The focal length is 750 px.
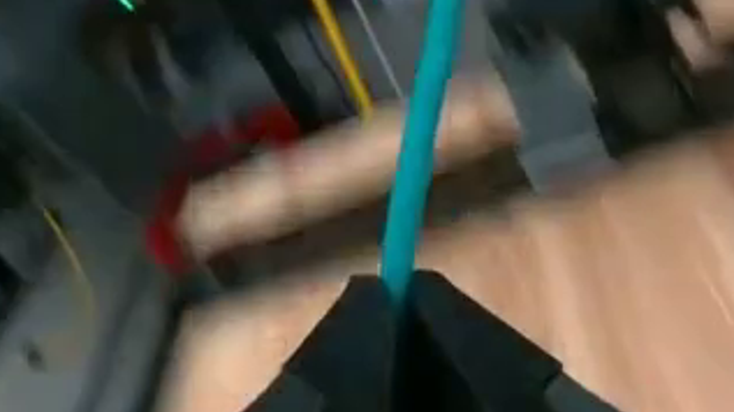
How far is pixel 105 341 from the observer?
223.1 cm

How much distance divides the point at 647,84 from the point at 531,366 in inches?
17.09

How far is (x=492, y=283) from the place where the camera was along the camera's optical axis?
0.471 metres

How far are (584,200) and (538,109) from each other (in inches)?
3.54

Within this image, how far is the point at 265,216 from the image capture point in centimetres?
65.4

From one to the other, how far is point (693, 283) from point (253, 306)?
0.308 meters

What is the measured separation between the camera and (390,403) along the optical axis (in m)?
0.071

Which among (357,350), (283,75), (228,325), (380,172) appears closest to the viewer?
(357,350)

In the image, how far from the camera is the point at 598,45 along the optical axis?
1.462ft

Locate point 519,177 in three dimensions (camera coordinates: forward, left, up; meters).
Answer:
(0.514, -0.102, 0.020)

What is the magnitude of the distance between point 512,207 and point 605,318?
0.120 m

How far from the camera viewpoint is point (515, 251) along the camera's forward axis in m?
0.483

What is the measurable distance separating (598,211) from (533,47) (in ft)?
0.641

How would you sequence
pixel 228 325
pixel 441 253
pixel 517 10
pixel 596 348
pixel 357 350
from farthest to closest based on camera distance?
pixel 228 325 > pixel 441 253 > pixel 517 10 > pixel 596 348 > pixel 357 350

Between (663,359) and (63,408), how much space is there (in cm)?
201.5

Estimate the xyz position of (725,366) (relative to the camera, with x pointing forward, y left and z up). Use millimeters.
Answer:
(360, -165, -74)

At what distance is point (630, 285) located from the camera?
42.1cm

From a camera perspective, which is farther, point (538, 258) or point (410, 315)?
point (538, 258)

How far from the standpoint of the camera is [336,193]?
63.1cm

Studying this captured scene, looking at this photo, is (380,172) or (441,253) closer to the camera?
(441,253)

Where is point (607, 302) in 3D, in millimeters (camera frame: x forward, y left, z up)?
(420, -130, -52)

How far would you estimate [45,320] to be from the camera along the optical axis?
2.529 metres

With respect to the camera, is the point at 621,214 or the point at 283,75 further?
the point at 283,75
